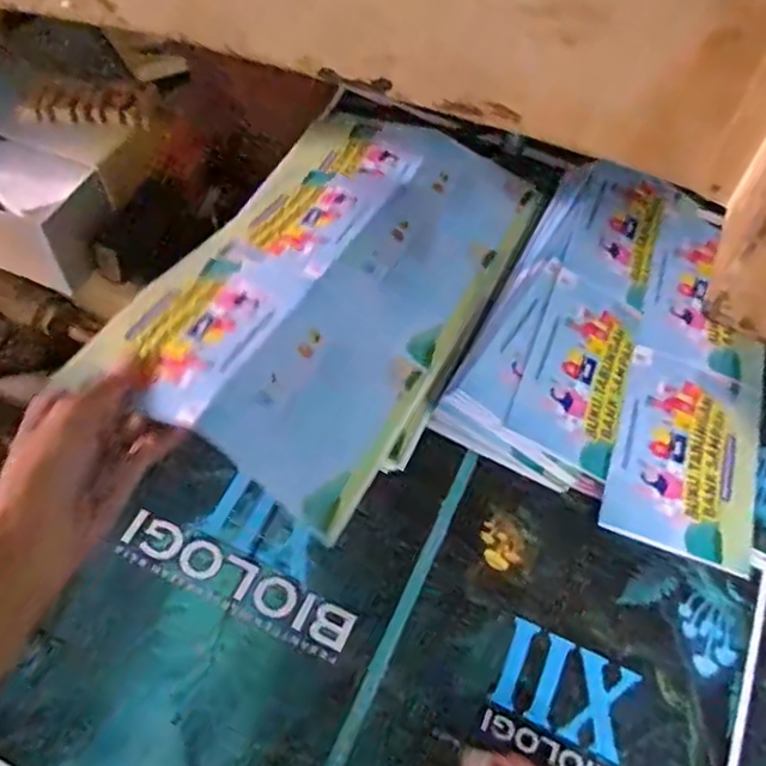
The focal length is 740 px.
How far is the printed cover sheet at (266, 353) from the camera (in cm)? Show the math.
Endpoints: (437, 130), (237, 470)
Real size ≈ 30.5 cm
Size in pixels = √((437 - 237)² + (470 - 130)²) = 394 px
Depth = focal length × real size / size in pixels = 740 × 30.5 / 394 = 57.3 cm
